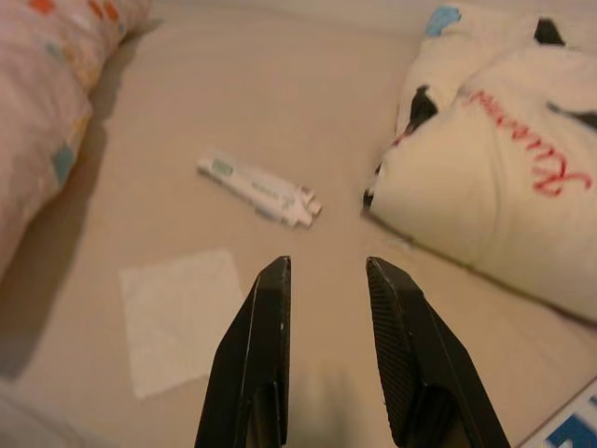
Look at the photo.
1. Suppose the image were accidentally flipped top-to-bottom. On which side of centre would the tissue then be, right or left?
left
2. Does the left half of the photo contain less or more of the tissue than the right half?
more
